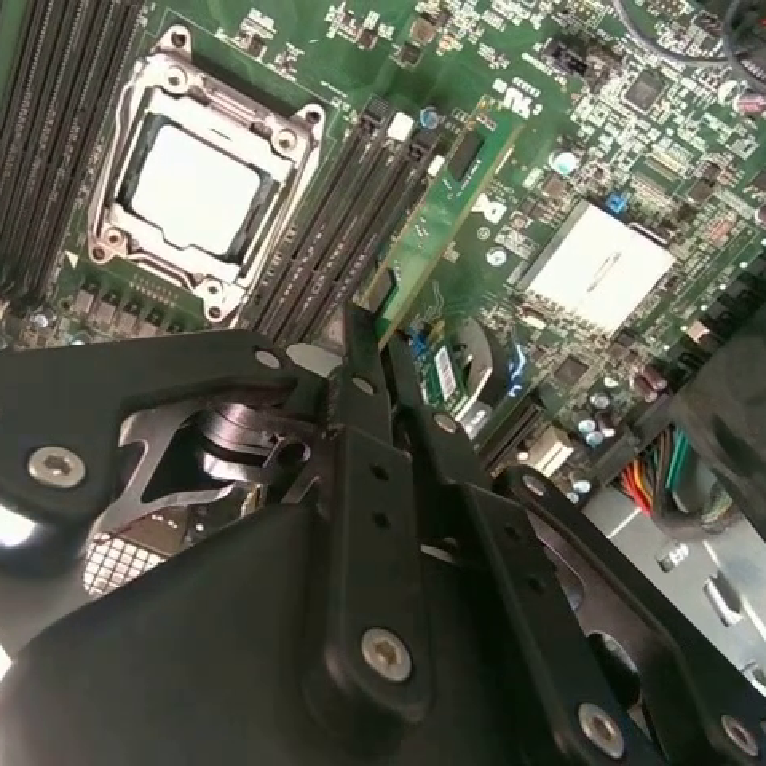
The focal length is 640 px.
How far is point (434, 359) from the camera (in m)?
0.257
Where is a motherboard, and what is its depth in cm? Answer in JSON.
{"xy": [643, 144], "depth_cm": 23.8}
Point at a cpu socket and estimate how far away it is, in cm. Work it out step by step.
Location: (198, 177)
Edges: (147, 270), (239, 93)
Span in pixels = √((239 − 147)² + (270 − 93)²) = 199 px
True span ≈ 8.2 cm
Distance = focal length × true span / span in pixels = 640 × 8.2 / 199 = 26.4 cm
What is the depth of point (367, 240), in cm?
26.0
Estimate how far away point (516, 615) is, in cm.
7.9
